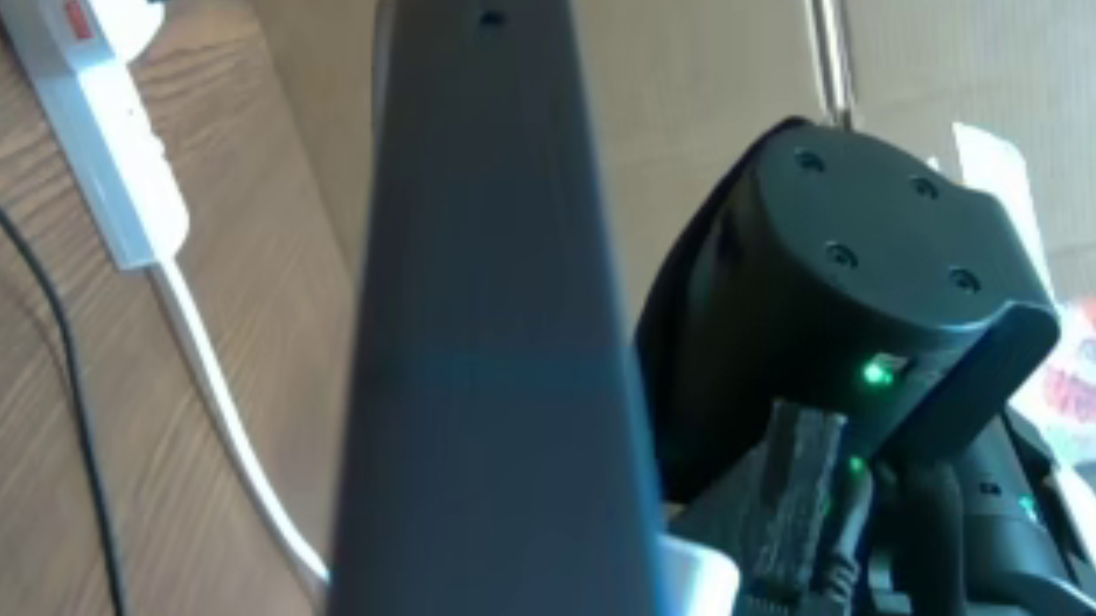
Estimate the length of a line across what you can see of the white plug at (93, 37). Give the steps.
True size ≈ 6.6 cm
Edge pixels: (28, 68), (158, 8)
Size in pixels = √((158 − 28)² + (68 − 8)²) = 143 px
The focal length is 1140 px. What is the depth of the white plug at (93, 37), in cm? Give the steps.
Distance from the camera = focal length × true size / size in pixels = 1140 × 6.6 / 143 = 52.6 cm
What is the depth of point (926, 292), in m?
0.214
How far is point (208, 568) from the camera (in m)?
0.598
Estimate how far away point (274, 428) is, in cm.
73.8
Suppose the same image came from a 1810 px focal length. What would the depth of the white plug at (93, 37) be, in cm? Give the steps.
Distance from the camera = focal length × true size / size in pixels = 1810 × 6.6 / 143 = 83.5 cm
